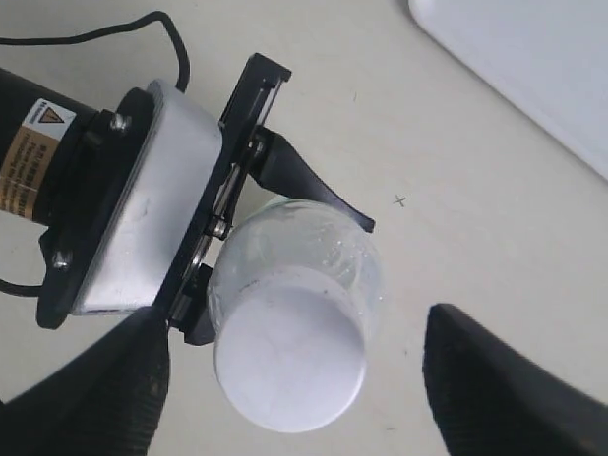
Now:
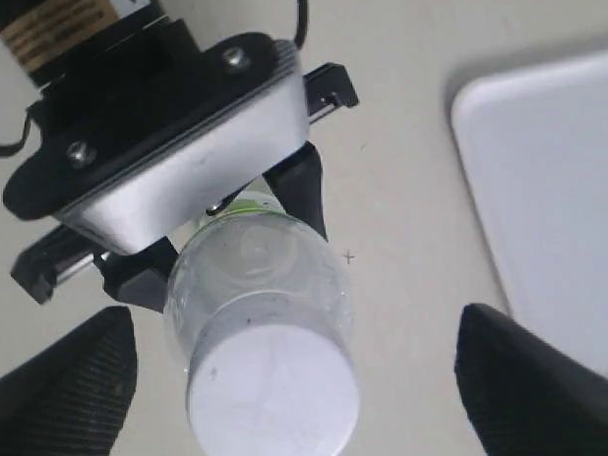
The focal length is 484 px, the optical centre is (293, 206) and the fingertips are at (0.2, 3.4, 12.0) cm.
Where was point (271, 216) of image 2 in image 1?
[270, 210]
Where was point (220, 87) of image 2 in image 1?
[124, 150]
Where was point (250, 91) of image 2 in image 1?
[145, 139]
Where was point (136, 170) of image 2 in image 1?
[101, 249]
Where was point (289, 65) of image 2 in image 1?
[161, 100]
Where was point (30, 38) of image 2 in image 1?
[12, 196]
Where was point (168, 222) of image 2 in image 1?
[156, 271]
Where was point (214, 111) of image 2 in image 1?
[129, 172]
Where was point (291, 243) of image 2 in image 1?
[289, 224]
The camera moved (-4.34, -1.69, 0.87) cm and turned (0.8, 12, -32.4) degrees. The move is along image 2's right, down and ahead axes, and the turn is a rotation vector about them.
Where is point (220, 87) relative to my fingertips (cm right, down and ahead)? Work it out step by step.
Match in image 1: (124, 150)
Lens distortion: small
Corrected for the turn = (124, 150) rotated by (-0.8, -12, 32.4) degrees = (68, 33)
Parallax in x = 68 - 220 = -152 px
Pixels from centre = 68 - 293 = -225 px
Depth = (focal length · move right - pixels from centre · move ahead) / parallax = (484 · (-4.34) - (-225) · 0.87) / (-152) = (-2100.56 - (-195.75)) / (-152) = -1904.81 / (-152) = 12.5 cm
Right of the camera = (x - centre x) · depth / focal length = (220 - 293) · 12.5 / 484 = -1.9 cm
Down from the camera = (y - centre y) · depth / focal length = (87 - 206) · 12.5 / 484 = -3.1 cm
Offset = (right, down, depth) - fingertips = (-1.9, -3.1, 12.5) - (0.2, 3.4, 12.0) = (-2.1, -6.5, 0.5) cm
Between the fingers? no
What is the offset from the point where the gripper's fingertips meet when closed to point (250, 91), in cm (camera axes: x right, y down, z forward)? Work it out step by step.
Match in image 1: (145, 139)
Lens distortion: small
Corrected for the turn = (145, 139) rotated by (-0.8, -12, 32.4) degrees = (95, 37)
Parallax in x = 95 - 250 = -155 px
Pixels from centre = 95 - 293 = -198 px
Depth = (focal length · move right - pixels from centre · move ahead) / parallax = (484 · (-4.34) - (-198) · 0.87) / (-155) = (-2100.56 - (-172.26)) / (-155) = -1928.3 / (-155) = 12.4 cm
Right of the camera = (x - centre x) · depth / focal length = (250 - 293) · 12.4 / 484 = -1.1 cm
Down from the camera = (y - centre y) · depth / focal length = (91 - 206) · 12.4 / 484 = -2.9 cm
Offset = (right, down, depth) - fingertips = (-1.1, -2.9, 12.4) - (0.2, 3.4, 12.0) = (-1.3, -6.3, 0.4) cm
Between the fingers? no
